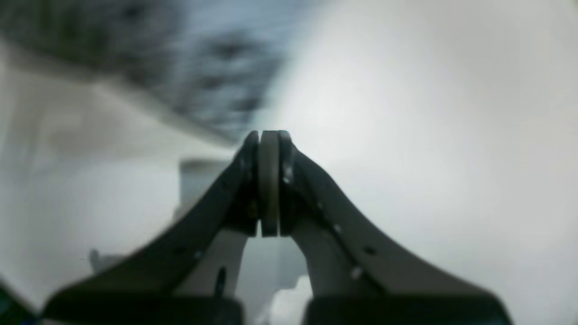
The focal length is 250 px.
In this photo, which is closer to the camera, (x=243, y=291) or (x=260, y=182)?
(x=260, y=182)

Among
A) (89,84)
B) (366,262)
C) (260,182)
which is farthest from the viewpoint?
(89,84)

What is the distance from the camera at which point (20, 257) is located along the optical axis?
150 mm

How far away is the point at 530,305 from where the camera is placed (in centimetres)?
17.2

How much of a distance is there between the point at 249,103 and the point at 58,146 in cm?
11.4

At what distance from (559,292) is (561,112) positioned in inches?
5.01

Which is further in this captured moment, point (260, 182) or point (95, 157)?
point (95, 157)

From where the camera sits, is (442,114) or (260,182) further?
(442,114)

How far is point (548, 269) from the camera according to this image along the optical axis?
0.17 metres

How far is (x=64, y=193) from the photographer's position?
0.483ft

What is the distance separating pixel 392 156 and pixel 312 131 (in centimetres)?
5.2

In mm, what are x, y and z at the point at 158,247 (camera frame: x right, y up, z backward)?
(-30, -19, -57)

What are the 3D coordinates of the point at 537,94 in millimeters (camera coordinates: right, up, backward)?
(152, 42, -150)

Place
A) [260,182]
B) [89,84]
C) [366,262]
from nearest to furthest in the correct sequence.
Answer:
[366,262] → [260,182] → [89,84]

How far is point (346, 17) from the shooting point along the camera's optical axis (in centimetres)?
14.0

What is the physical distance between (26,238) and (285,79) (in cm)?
18.6

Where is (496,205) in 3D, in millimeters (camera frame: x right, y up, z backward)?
(136, -28, -162)

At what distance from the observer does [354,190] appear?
0.15 m

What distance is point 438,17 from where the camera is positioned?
0.14 m

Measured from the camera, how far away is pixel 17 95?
13.8 cm

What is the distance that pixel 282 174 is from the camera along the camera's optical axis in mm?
92

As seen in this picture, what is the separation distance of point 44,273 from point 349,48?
232 millimetres

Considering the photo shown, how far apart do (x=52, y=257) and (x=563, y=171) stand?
1.094 feet
